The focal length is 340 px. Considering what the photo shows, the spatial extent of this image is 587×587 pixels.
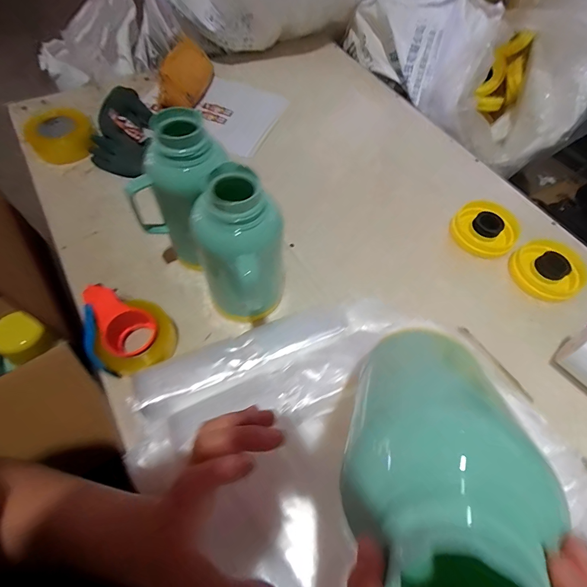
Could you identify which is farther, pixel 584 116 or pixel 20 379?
pixel 584 116

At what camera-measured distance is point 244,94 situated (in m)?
0.907

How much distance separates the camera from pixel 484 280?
0.683 m

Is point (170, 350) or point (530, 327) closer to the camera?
point (170, 350)

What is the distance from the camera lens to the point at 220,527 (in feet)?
1.441

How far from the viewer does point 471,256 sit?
71.1 cm

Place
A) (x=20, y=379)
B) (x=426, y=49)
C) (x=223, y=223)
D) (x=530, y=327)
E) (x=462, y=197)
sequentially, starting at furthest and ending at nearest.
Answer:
1. (x=426, y=49)
2. (x=462, y=197)
3. (x=530, y=327)
4. (x=20, y=379)
5. (x=223, y=223)

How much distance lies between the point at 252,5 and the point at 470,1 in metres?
0.578

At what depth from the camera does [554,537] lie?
0.168 metres

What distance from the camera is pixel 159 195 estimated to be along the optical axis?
0.530m

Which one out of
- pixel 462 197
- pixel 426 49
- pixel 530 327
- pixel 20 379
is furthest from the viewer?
pixel 426 49

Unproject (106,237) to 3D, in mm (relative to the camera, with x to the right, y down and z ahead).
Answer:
(-395, -118, 719)

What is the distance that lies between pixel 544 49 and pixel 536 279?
0.933 m

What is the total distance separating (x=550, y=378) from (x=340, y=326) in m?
0.385

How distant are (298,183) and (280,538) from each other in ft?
2.316

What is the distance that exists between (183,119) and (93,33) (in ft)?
2.343

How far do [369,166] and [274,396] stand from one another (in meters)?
0.641

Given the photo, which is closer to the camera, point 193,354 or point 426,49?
point 193,354

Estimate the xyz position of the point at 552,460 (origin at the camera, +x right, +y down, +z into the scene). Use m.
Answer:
(0.358, 0.231, 0.469)

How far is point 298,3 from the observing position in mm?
974

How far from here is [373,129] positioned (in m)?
0.921

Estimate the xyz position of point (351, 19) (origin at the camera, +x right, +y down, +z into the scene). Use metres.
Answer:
(0.186, -0.884, 1.096)

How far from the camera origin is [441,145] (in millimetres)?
900
